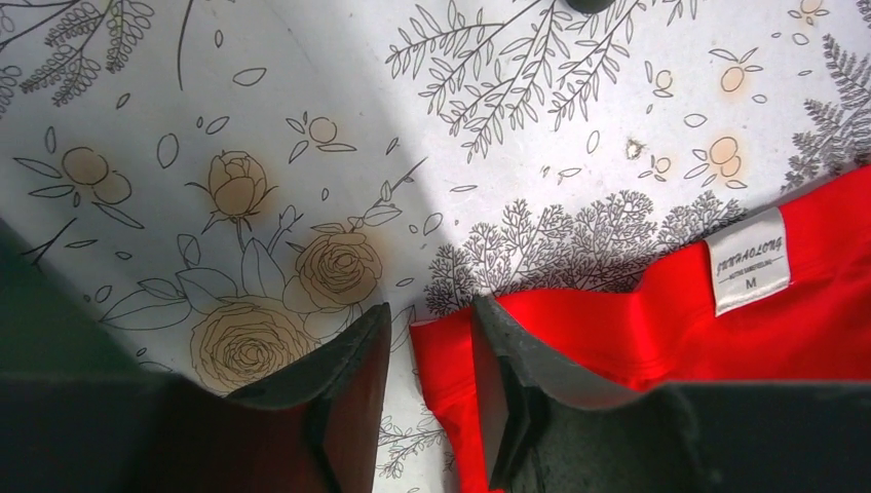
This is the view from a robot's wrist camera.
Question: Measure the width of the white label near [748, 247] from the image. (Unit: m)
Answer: 0.032 m.

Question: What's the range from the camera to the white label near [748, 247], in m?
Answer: 0.167 m.

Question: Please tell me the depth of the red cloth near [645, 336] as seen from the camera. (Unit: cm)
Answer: 16.2 cm.

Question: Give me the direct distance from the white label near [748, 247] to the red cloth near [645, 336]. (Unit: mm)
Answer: 54 mm.

